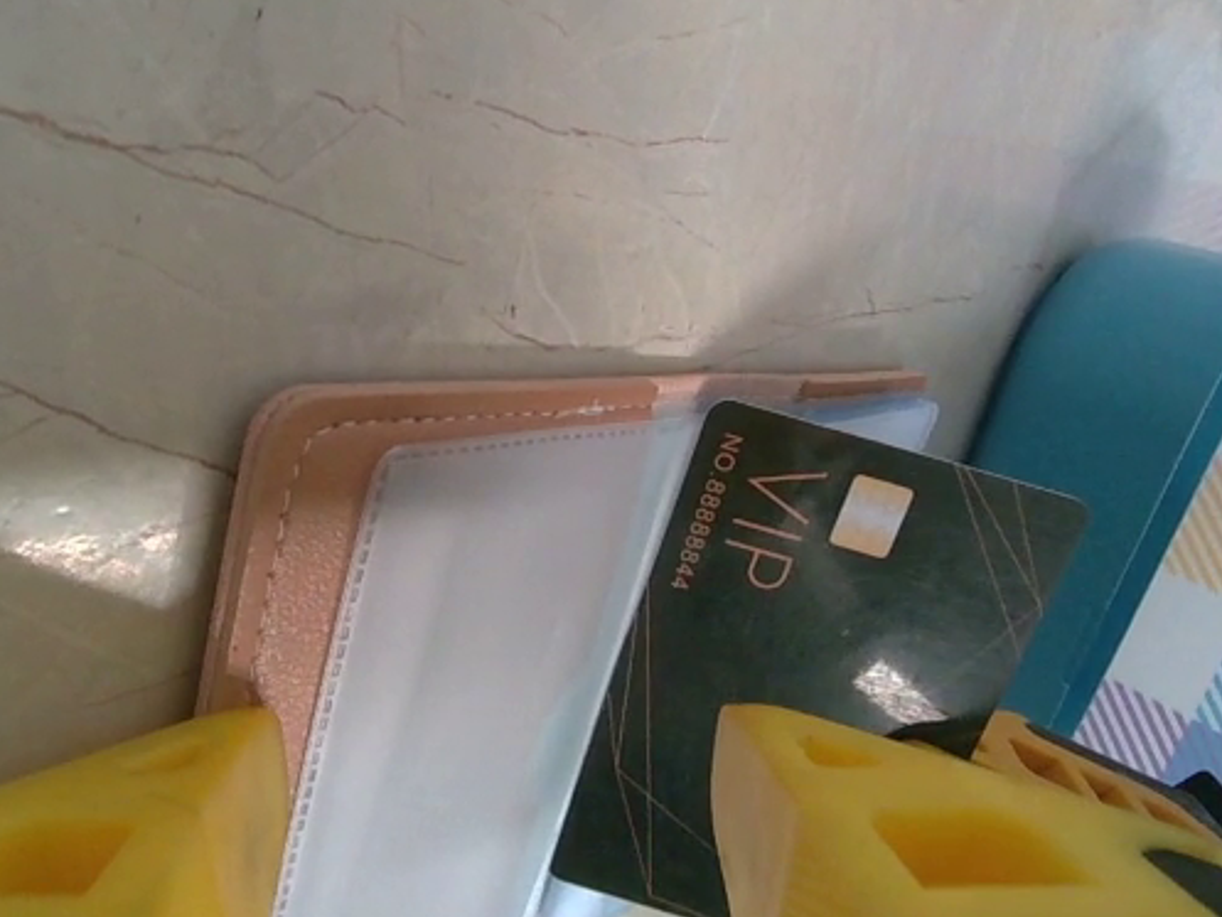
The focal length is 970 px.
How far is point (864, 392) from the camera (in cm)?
17.5
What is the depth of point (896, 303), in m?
0.182
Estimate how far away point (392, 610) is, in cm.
10.2
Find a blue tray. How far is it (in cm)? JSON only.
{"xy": [1156, 441], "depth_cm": 21.8}
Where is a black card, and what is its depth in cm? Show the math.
Location: (824, 637)
Edges: (631, 625), (969, 746)
Apparent size = sqrt((969 - 631)^2 + (746 - 625)^2) = 359 px
True size: about 5.3 cm
Distance = focal length * true size / apparent size = 970 * 5.3 / 359 = 14.3 cm
